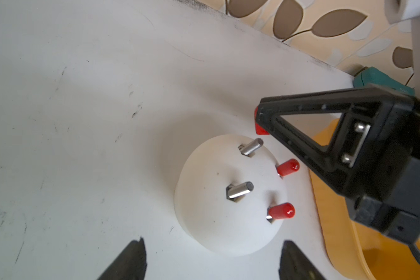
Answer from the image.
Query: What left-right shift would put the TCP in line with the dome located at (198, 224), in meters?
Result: left by 0.013 meters
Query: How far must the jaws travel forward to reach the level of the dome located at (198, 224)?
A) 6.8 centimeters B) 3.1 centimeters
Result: A) 6.8 centimeters
